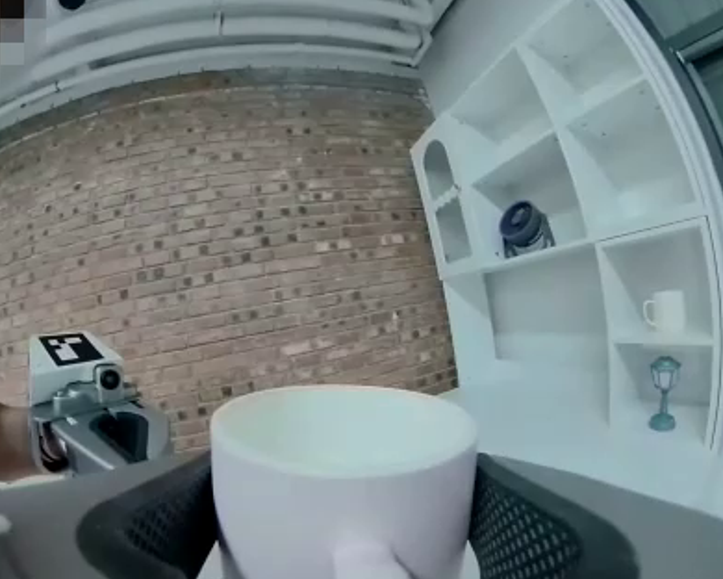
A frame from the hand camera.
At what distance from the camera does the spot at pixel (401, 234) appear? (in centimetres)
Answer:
Roughly 140.0 cm from the viewpoint.
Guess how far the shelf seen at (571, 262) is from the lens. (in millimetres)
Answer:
Depth: 950 mm.
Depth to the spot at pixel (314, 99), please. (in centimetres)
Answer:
The camera is 134.7 cm from the spot at pixel (314, 99).
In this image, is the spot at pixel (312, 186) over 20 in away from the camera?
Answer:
Yes.
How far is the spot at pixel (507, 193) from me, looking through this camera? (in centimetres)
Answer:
I'd say 109.0 cm.
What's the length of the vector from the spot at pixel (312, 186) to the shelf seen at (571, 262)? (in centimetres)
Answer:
My estimate is 114.0 cm.
